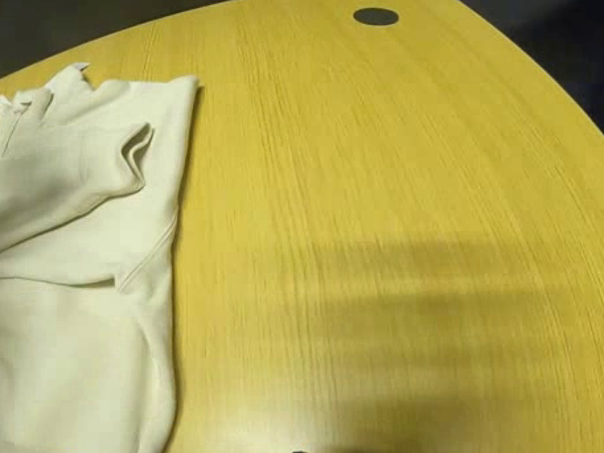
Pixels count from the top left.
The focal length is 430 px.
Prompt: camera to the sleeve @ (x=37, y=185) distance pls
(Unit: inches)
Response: I'd say 13.2 inches.

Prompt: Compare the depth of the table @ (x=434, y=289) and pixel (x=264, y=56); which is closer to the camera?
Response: It looks like the table @ (x=434, y=289) is nearer.

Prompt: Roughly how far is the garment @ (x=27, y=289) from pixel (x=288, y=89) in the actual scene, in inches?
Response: Around 11.9 inches, point to point.

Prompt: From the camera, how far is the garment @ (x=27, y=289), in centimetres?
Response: The garment @ (x=27, y=289) sits about 25.1 centimetres away.

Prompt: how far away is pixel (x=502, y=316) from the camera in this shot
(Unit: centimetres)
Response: It's 23.3 centimetres away.

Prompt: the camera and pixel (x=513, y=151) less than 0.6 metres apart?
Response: yes

